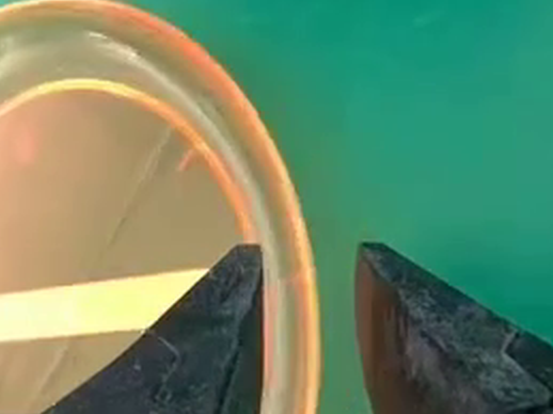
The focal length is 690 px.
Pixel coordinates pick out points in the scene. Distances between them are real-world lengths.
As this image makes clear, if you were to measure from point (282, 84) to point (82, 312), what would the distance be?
0.073m

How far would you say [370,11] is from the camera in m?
0.140

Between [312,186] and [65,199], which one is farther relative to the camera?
[65,199]

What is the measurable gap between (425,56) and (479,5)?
0.014 metres

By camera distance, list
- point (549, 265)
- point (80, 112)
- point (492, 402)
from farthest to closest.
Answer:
point (80, 112)
point (549, 265)
point (492, 402)

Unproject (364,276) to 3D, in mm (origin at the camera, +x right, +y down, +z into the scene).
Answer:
(13, 10, 103)

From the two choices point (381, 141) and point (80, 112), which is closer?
point (381, 141)

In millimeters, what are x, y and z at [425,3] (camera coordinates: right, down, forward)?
(29, -40, 135)

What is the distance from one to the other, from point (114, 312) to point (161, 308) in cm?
1.4

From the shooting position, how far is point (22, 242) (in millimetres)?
178

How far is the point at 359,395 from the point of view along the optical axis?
136 mm

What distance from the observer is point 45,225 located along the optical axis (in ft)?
0.571

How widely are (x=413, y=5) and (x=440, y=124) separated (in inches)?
0.99

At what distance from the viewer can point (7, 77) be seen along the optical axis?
0.180m

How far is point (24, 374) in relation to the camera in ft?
0.571

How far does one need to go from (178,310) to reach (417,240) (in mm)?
65

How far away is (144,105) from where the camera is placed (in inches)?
6.37

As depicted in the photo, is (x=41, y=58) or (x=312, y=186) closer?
(x=312, y=186)

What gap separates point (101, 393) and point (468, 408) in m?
0.034

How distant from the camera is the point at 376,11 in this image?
140mm

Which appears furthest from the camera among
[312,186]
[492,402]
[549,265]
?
[312,186]

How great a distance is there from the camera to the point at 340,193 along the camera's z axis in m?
0.141

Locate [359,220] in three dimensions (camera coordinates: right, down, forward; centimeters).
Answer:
(1.6, 0.3, 13.8)
